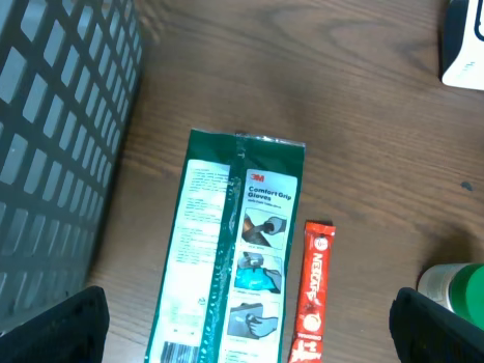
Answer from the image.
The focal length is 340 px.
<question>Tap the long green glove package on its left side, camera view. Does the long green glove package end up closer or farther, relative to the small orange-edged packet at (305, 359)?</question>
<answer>closer</answer>
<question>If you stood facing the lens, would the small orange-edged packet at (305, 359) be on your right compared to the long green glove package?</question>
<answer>no</answer>
